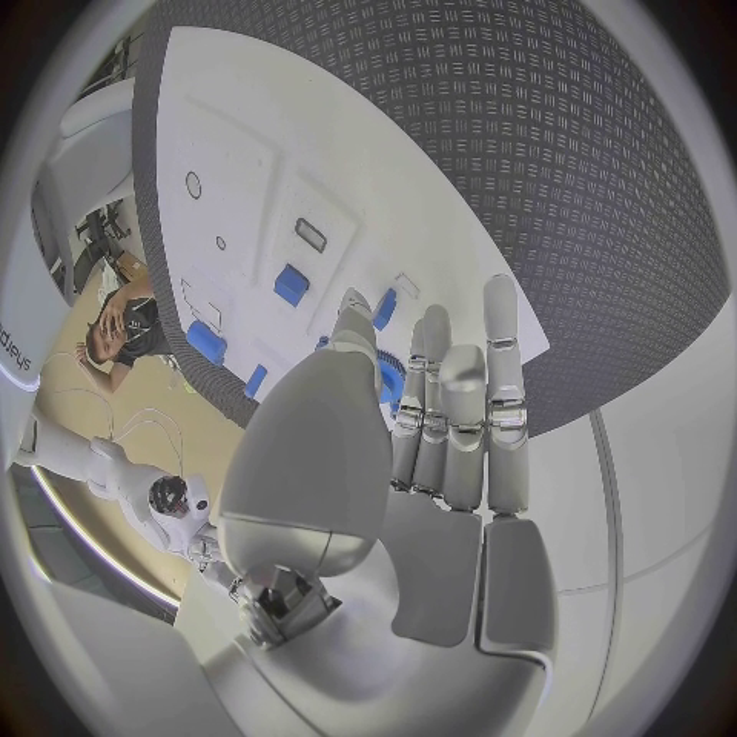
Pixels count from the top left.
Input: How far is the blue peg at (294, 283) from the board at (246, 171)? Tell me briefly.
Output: Looks like 7.8 cm.
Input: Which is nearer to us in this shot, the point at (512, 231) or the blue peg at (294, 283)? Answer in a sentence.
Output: It's the point at (512, 231).
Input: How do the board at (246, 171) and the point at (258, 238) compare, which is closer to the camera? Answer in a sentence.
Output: That would be the board at (246, 171).
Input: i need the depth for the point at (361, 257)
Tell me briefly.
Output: Looks like 14.1 cm.
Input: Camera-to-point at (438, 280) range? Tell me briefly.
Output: Roughly 13.7 cm from the viewpoint.
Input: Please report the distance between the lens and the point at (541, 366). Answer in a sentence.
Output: That's 15.6 cm.
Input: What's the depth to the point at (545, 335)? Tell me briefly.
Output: About 13.9 cm.
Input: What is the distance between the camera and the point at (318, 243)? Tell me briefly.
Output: 13.2 cm from the camera.
